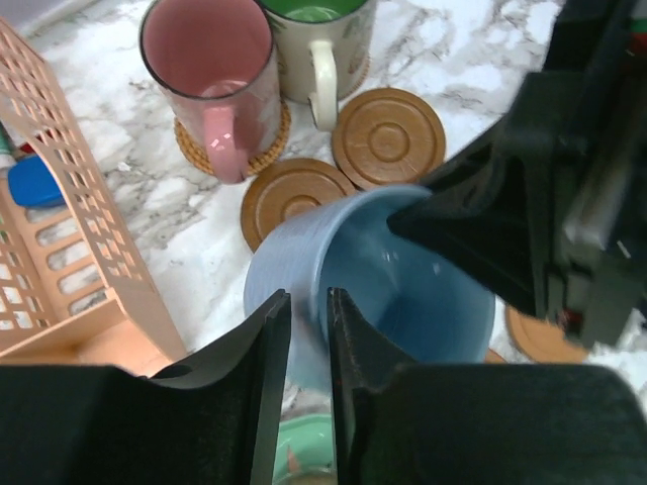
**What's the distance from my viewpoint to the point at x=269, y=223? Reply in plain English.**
The camera sees the point at x=269, y=223 at a depth of 35.5 cm.

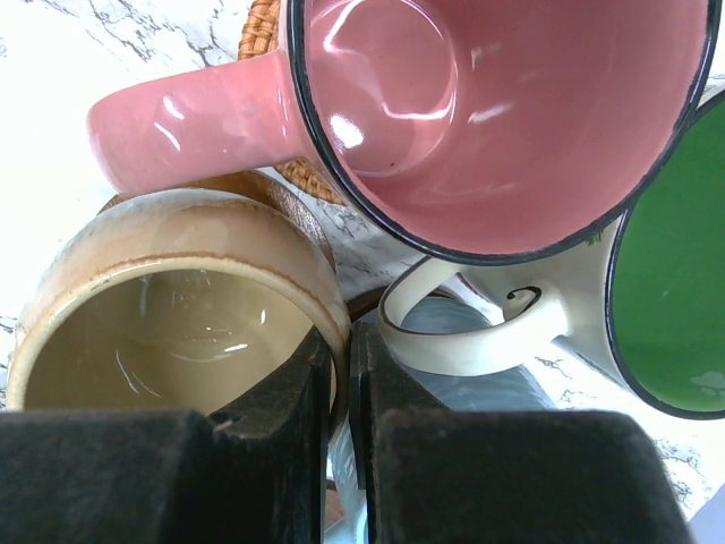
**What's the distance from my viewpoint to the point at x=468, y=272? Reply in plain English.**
The camera sees the point at x=468, y=272 at a depth of 20.8 cm.

